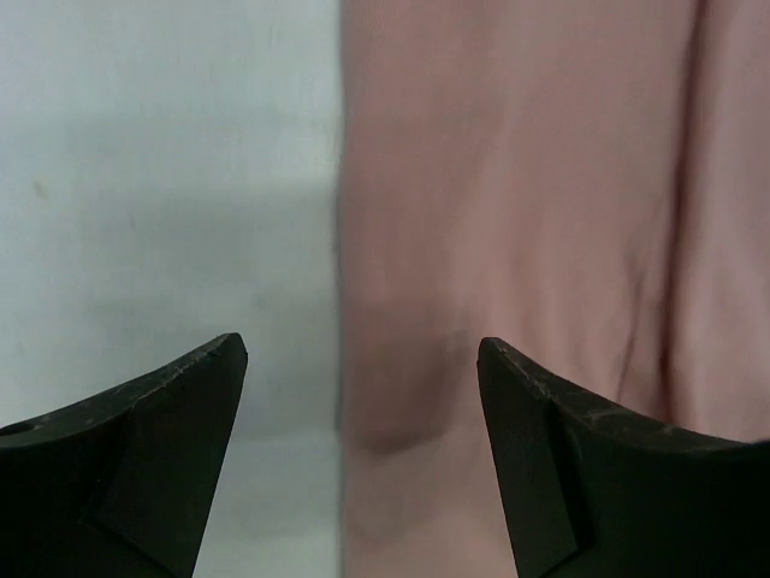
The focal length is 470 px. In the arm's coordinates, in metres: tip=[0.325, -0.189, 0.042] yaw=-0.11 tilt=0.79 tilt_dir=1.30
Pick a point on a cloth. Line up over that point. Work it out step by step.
Cloth: at (557, 169)
Where the gripper would land: (351, 334)
Offset right in the image: about 0.074 m
Offset up in the image: about 0.059 m
Image right, in the arm's axes = (cos(yaw), sin(yaw)) = (cos(-0.11), sin(-0.11)) = (0.994, -0.110)
Image up, in the arm's axes = (-sin(yaw), cos(yaw)) = (0.110, 0.994)
Move = offset right * image right + offset up * image up = 0.074 * (0.994, -0.110) + 0.059 * (0.110, 0.994) = (0.080, 0.051) m
Goal = tip + move = (0.325, -0.189) + (0.080, 0.051) = (0.405, -0.138) m
Distance to move = sqrt(0.080^2 + 0.051^2) = 0.095 m
Lined up to begin with (within 0.02 m)? 0.095 >= 0.02, so no
